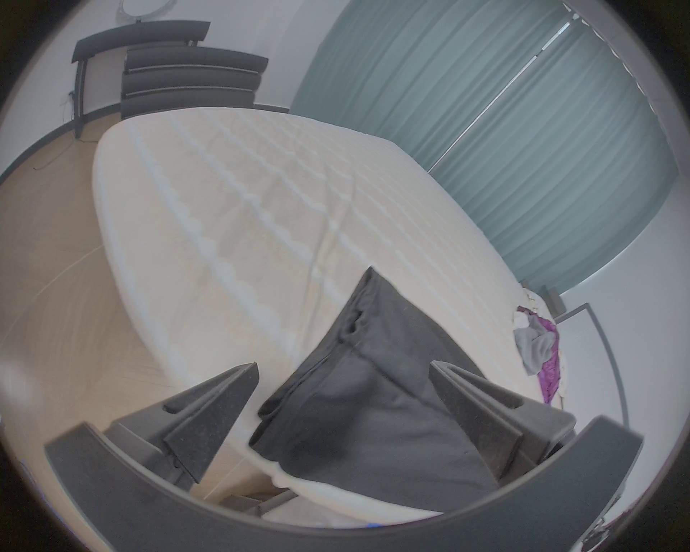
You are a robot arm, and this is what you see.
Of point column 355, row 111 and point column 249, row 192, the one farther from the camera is point column 355, row 111.
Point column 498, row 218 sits 125.4 centimeters from the camera.
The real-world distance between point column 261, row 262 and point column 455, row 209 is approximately 108.5 centimeters.
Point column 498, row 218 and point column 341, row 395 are 180.0 centimeters apart.
